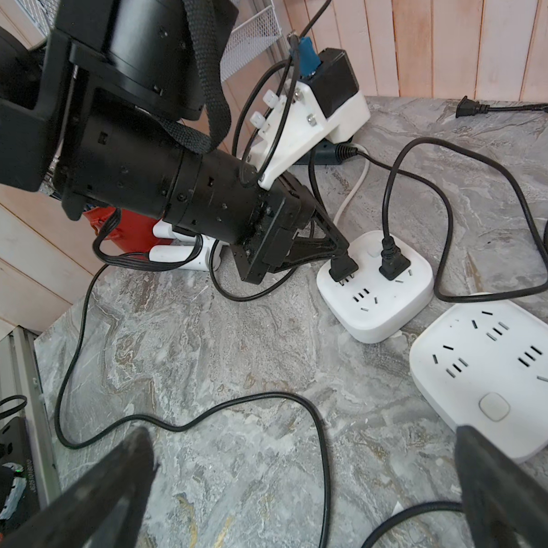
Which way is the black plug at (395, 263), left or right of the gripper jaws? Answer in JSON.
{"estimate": "right"}
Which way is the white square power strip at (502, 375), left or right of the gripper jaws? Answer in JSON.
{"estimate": "right"}
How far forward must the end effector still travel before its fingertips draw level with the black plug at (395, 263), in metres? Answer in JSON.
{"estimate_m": 0.201}
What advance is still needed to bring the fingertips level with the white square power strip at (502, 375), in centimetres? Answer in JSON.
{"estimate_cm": 10.2}
